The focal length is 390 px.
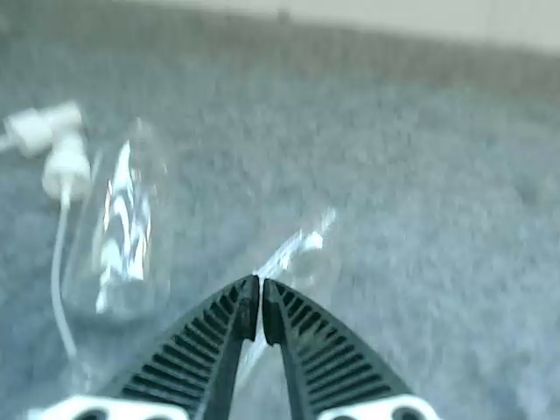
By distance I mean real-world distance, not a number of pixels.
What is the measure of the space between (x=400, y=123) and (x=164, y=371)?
0.848 ft

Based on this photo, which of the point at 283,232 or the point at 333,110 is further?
the point at 333,110

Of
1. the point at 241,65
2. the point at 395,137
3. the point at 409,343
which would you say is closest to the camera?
the point at 409,343

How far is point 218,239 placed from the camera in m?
0.21

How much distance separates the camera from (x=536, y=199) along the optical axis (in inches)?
10.30

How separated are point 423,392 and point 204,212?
142mm

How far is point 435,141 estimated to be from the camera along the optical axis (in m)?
0.29

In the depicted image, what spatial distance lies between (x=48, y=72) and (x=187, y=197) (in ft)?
0.53

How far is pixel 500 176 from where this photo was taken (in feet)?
0.89

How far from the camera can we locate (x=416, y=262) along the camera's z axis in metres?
0.22

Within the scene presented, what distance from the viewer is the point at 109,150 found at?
0.25m

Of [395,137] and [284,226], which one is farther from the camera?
[395,137]

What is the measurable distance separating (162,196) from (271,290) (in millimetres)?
132

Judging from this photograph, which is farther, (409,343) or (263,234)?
(263,234)

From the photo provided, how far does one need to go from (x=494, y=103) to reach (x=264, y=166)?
0.21 m

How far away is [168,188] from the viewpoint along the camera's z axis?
0.23m

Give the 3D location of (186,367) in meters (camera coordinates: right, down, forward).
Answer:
(-0.023, 0.034, 0.087)

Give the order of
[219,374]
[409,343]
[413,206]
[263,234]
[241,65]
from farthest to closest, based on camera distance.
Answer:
[241,65], [413,206], [263,234], [409,343], [219,374]

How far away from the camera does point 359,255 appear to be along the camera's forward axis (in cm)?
21.7

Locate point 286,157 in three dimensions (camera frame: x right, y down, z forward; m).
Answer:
(-0.002, -0.035, 0.260)

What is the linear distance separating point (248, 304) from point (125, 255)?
112mm

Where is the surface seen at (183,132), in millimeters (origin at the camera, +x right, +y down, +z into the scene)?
(-71, -52, 264)

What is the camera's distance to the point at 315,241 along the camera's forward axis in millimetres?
219
